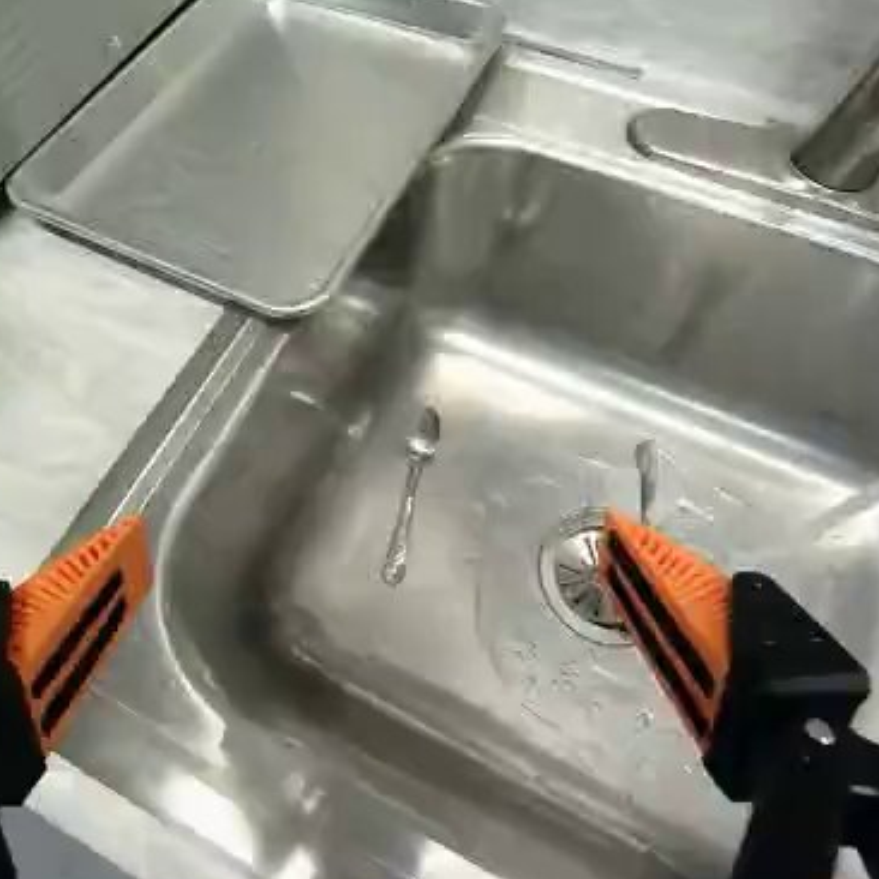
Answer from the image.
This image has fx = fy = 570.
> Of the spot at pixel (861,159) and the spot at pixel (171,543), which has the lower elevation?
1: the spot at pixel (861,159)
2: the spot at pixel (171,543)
2
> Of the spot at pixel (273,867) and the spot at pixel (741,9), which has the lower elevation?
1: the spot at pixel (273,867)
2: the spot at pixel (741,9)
1
